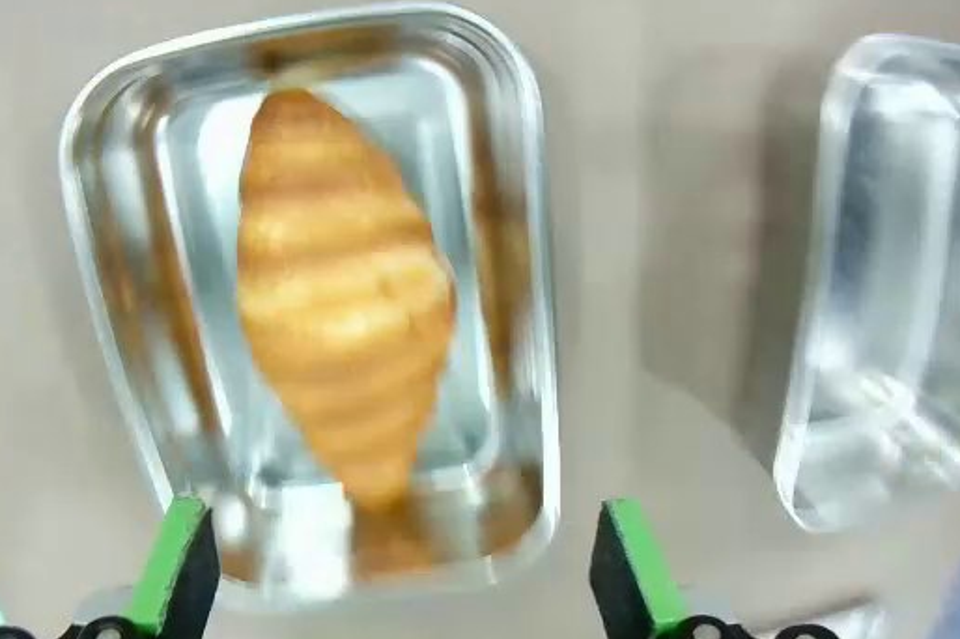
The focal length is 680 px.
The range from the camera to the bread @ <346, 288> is 19.5 centimeters.
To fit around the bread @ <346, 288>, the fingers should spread 6.7 centimeters.
